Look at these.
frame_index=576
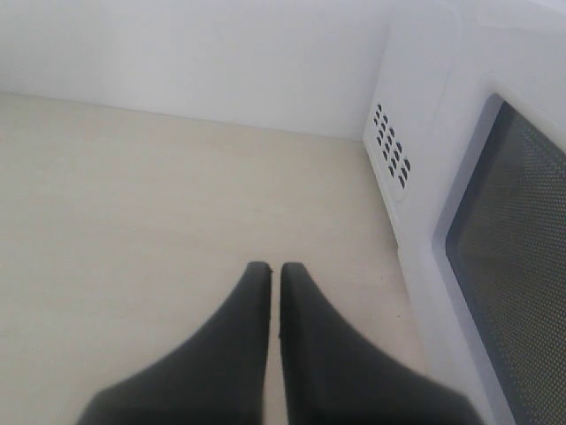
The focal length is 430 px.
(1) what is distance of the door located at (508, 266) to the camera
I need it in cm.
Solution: 26.7 centimetres.
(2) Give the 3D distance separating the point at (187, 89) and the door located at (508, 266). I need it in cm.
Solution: 51.6 centimetres.
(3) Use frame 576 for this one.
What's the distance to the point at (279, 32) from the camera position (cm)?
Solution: 59.1 centimetres.
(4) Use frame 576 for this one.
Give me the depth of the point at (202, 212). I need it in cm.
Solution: 48.1 centimetres.
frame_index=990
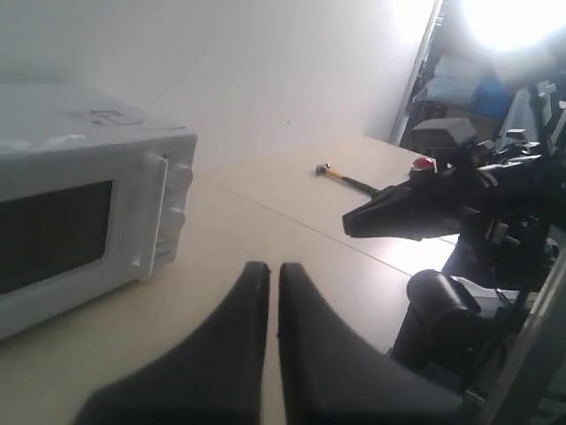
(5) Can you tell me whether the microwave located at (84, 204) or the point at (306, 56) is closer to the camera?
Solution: The microwave located at (84, 204).
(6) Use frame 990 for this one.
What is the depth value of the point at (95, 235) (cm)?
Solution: 59.2 centimetres.
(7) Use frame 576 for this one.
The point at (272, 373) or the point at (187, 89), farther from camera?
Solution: The point at (187, 89).
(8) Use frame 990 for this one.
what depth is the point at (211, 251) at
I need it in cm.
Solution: 87.5 centimetres.
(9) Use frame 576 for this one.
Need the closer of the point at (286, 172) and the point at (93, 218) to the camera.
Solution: The point at (93, 218).
